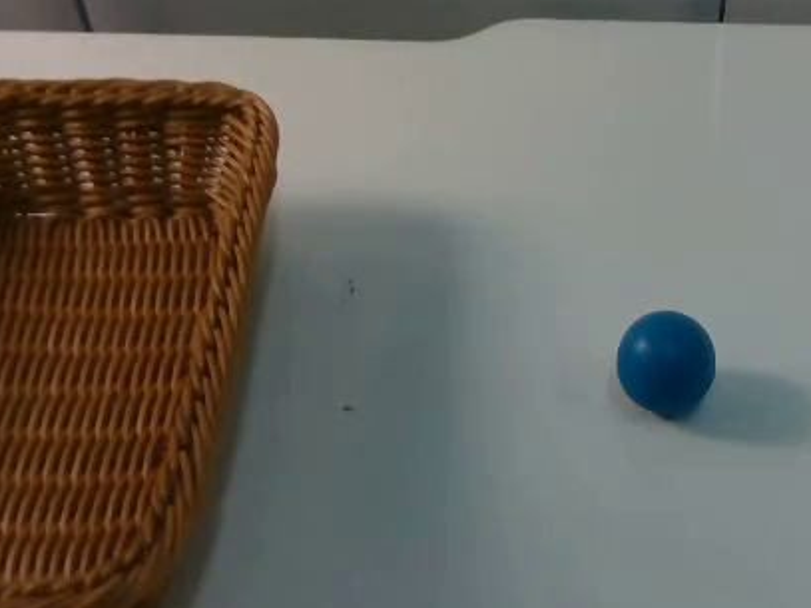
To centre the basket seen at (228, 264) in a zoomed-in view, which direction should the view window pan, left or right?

left

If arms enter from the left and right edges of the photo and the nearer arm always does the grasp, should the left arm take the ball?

no

